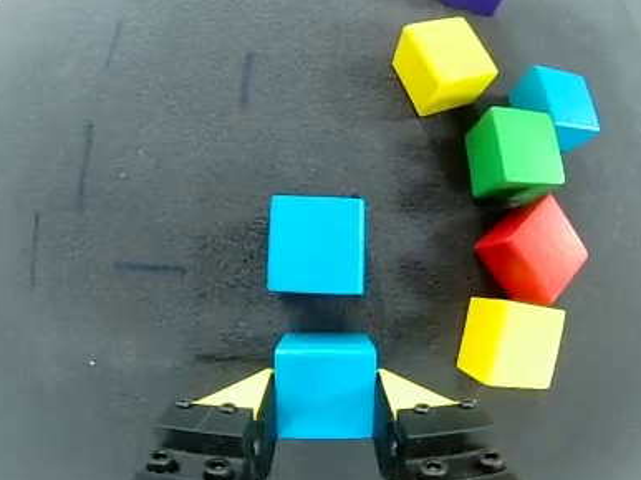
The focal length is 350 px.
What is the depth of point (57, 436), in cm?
12.6
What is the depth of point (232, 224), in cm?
13.9
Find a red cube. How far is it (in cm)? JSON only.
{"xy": [534, 252], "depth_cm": 10.8}
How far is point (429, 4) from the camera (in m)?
0.152
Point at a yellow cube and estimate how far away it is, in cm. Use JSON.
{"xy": [512, 338], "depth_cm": 10.5}
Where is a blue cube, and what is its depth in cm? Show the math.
Position in the image: (317, 234)
Opposite edges: (269, 243), (365, 247)
Size in the image = √((365 - 269)² + (247 - 243)²) = 96 px
True size ≈ 3.0 cm
Distance from the camera = focal length × true size / size in the image = 350 × 3.0 / 96 = 10.9 cm
